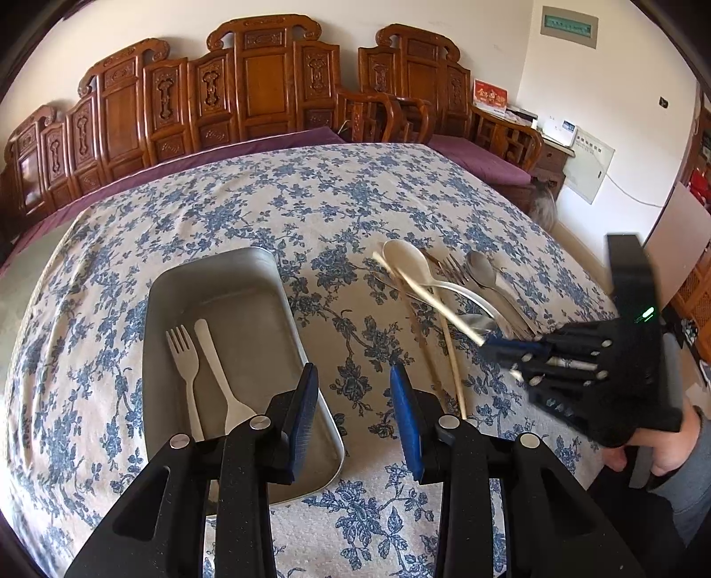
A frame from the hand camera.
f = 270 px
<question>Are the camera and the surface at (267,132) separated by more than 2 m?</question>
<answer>no</answer>
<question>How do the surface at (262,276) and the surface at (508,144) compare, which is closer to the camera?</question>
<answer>the surface at (262,276)</answer>
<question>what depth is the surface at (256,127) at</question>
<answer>approximately 0.987 m</answer>
